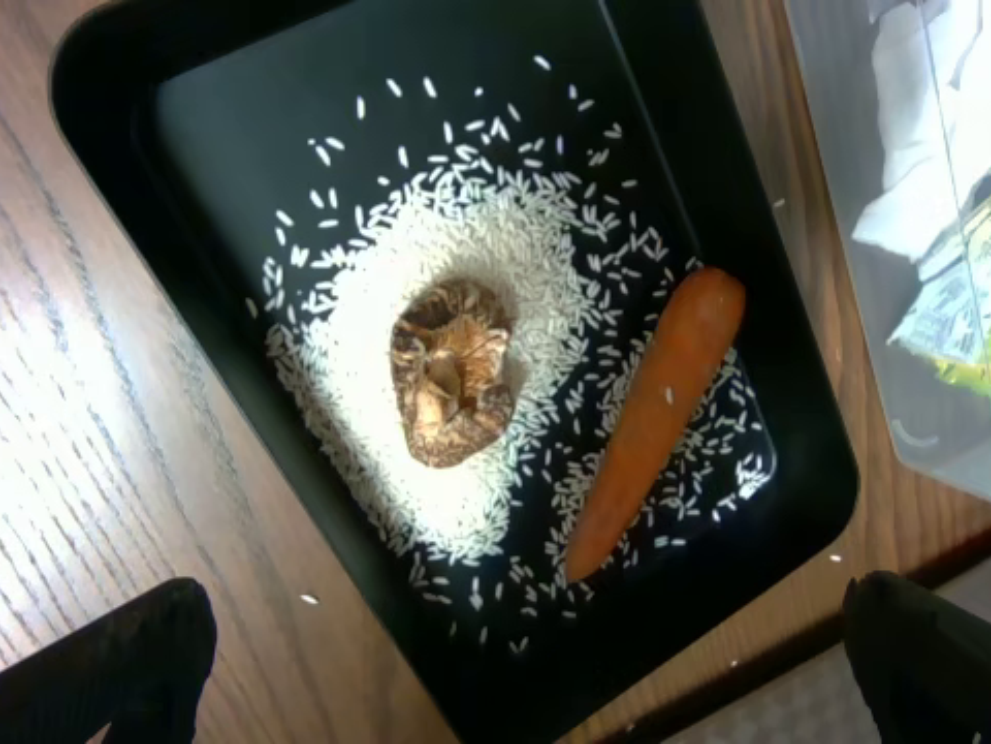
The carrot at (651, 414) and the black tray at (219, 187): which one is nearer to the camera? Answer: Should be the black tray.
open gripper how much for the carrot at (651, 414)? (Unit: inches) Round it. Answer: Around 1 in across.
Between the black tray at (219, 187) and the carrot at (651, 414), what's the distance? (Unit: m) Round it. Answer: Best guess: 0.17 m.
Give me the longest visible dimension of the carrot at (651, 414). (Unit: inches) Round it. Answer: My estimate is 5 in.
